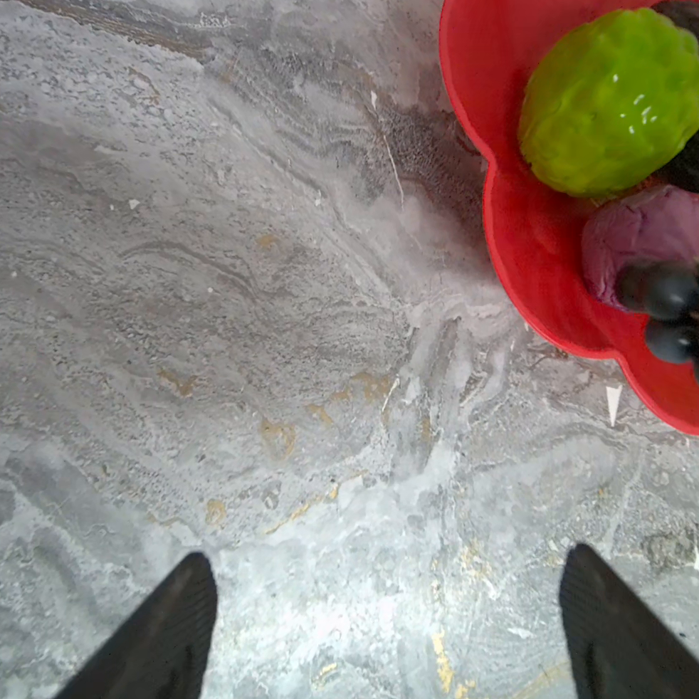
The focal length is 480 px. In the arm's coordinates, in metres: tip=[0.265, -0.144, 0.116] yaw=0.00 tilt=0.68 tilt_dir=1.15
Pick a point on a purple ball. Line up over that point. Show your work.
Purple ball: at (643, 232)
Where the gripper would land: (302, 476)
Error right in the image ≈ 0.132 m
Error up in the image ≈ 0.092 m
Image right, in the arm's axes = (cos(yaw), sin(yaw)) = (cos(0.00), sin(0.00)) = (1.000, 0.000)
Image up, in the arm's axes = (-sin(yaw), cos(yaw)) = (0.000, 1.000)
Move = error right × image right + error up × image up = 0.132 × (1.000, 0.000) + 0.092 × (0.000, 1.000) = (0.132, 0.092) m
Goal = tip + move = (0.265, -0.144) + (0.132, 0.092) = (0.397, -0.052) m
Distance to move = √(0.132² + 0.092²) = 0.161 m
Lined up before moving (within 0.02 m)? 0.161 ≥ 0.02, so no
